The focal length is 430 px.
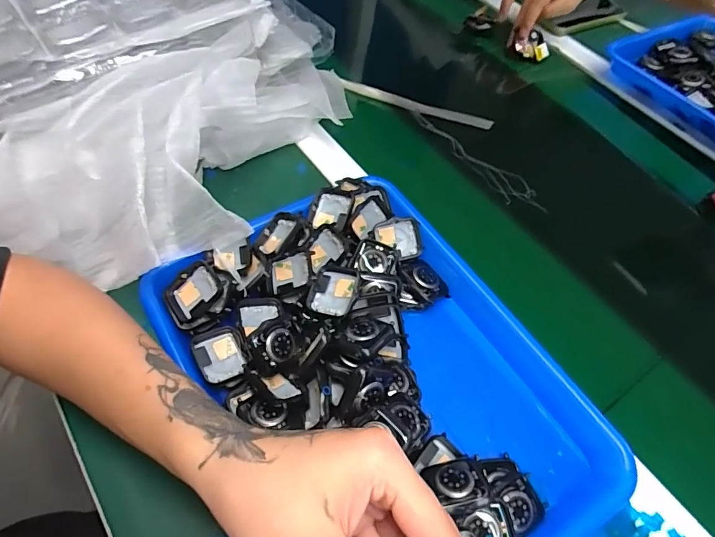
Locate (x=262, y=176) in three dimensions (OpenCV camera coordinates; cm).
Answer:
(-10.3, -9.8, 46.9)

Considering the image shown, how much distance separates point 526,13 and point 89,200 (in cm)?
59.9

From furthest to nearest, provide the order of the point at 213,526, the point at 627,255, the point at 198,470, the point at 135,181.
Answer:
the point at 627,255
the point at 135,181
the point at 213,526
the point at 198,470

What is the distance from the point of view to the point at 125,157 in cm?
32.5

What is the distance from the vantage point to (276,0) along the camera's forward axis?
0.470 m

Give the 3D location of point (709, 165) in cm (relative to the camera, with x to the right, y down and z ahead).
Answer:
(43.7, -12.7, 57.5)

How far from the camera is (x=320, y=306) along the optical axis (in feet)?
1.144

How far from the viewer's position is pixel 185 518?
271 mm

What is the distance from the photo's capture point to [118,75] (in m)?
0.340

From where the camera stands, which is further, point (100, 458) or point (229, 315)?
point (229, 315)

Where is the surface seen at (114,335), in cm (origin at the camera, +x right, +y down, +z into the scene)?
(-14.4, 4.0, 24.8)

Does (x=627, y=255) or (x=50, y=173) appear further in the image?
(x=627, y=255)

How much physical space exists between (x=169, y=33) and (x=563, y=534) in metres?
0.477

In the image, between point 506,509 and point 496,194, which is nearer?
point 506,509

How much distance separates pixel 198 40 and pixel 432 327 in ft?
1.033

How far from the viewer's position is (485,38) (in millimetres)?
676

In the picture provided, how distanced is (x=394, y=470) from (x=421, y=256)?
0.240m

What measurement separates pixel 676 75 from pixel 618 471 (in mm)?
546

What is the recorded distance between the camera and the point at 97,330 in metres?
0.248

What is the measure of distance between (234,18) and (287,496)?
38.1 centimetres

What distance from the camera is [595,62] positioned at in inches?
25.69

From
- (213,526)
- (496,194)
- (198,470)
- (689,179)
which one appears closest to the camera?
(198,470)

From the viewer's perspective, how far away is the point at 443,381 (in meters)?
0.361
